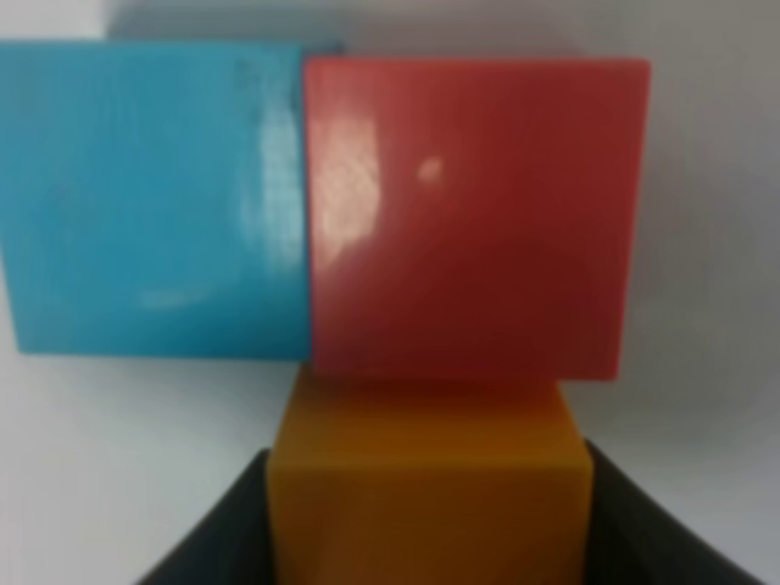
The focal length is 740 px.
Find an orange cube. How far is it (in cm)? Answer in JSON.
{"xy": [430, 489], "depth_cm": 11.0}
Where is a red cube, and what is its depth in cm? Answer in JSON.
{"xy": [471, 218], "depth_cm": 10.3}
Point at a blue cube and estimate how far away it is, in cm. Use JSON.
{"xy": [145, 196], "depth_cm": 10.7}
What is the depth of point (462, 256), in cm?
10.4
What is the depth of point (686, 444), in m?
0.151
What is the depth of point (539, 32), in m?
0.130
